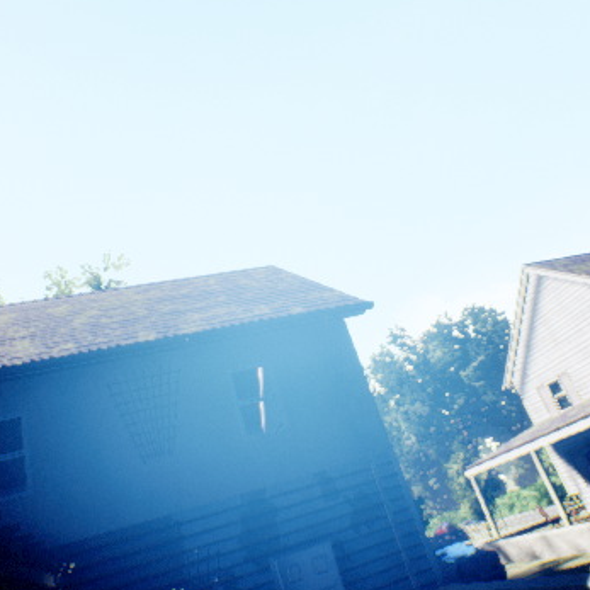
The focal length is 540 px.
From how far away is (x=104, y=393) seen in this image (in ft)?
36.3

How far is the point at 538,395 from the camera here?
28.2 m

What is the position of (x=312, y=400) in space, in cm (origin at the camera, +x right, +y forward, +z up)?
(36, 1200, -233)

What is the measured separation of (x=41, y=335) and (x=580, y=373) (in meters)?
23.2

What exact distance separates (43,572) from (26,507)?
73.1 inches

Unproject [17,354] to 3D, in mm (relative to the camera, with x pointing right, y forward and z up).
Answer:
(-5807, 11331, -1256)

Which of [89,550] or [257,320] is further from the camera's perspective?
[257,320]

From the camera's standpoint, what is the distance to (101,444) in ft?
34.7

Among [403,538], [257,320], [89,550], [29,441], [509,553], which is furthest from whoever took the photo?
[509,553]

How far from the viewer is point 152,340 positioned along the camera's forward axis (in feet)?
37.2

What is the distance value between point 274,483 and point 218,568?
1841 millimetres

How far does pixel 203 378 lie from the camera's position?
1168cm

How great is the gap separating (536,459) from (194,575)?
1686 centimetres

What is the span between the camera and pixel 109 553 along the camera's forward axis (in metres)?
9.72

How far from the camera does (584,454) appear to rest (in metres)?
26.2

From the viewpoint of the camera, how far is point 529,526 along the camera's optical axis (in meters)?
25.9

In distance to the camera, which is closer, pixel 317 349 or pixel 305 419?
pixel 305 419

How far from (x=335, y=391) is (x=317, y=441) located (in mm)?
1215

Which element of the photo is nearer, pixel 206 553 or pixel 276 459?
pixel 206 553

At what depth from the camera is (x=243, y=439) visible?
36.8 feet

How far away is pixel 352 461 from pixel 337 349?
2.56 meters

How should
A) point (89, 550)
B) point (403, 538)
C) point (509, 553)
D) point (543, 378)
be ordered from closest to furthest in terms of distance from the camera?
point (89, 550), point (403, 538), point (509, 553), point (543, 378)

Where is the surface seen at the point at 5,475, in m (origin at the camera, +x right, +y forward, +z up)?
(-9.86, 18.49, -6.15)
